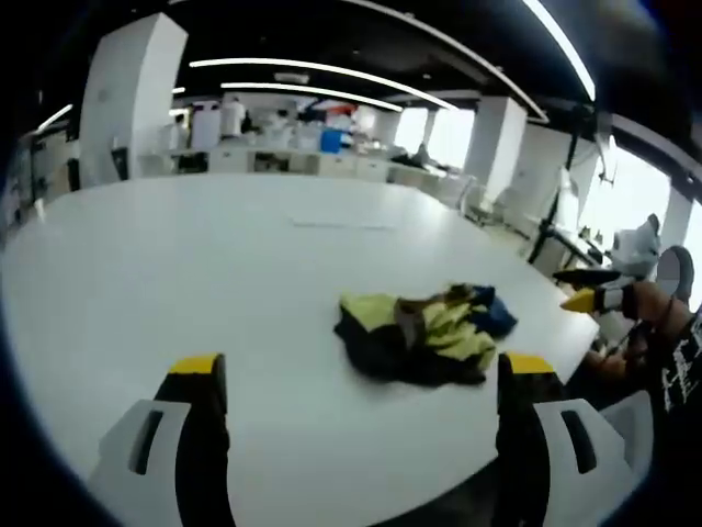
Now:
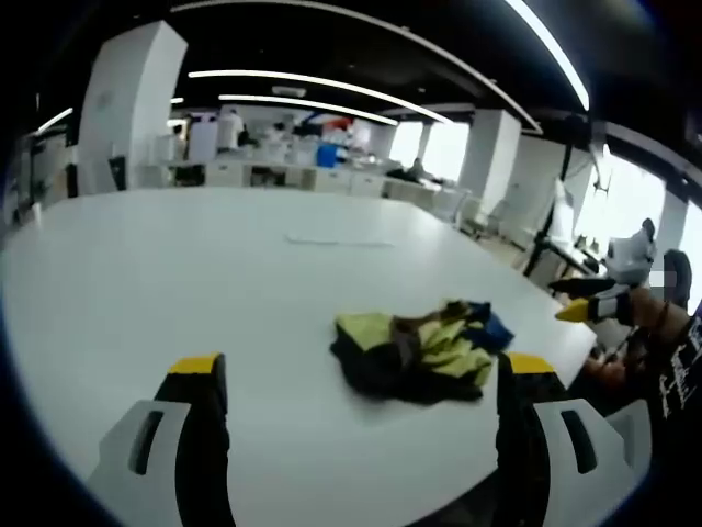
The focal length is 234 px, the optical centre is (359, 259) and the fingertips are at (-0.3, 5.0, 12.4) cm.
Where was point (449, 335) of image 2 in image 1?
[453, 318]
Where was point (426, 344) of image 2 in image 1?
[430, 326]
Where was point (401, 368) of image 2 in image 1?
[405, 349]
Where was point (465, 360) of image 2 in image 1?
[469, 343]
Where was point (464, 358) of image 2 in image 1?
[468, 341]
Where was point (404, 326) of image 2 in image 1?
[408, 308]
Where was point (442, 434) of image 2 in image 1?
[445, 418]
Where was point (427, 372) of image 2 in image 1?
[430, 354]
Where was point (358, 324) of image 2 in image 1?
[362, 305]
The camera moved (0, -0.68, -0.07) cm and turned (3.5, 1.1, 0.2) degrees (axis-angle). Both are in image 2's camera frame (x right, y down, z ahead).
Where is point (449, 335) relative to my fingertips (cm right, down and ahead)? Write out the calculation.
Same point in image 1: (453, 318)
Lens distortion: small
With the camera's turn undone = (453, 318) rotated by (-3.5, -1.1, -0.2) degrees = (450, 333)
Disparity in y = 333 − 335 = -2 px, too small to triangulate
Depth ≈ 28.5 cm
Right of the camera ≈ 12.0 cm
Down from the camera ≈ 10.2 cm
From the fingertips = (right, down, depth) − fingertips = (12.0, 10.2, 28.5) − (-0.3, 5.0, 12.4) = (12.3, 5.2, 16.1) cm
Would the fingertips close on that exact spot? no
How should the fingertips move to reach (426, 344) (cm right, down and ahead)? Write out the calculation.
Same point in image 1: (430, 326)
Lens distortion: small
With the camera's turn undone = (430, 326) rotated by (-3.5, -1.1, -0.2) degrees = (427, 341)
Disparity in y = 341 − 344 = -3 px, too small to triangulate
Depth ≈ 26.4 cm
Right of the camera ≈ 8.1 cm
Down from the camera ≈ 10.3 cm
From the fingertips = (right, down, depth) − fingertips = (8.1, 10.3, 26.4) − (-0.3, 5.0, 12.4) = (8.4, 5.3, 14.0) cm
Would the fingertips close on that exact spot? no
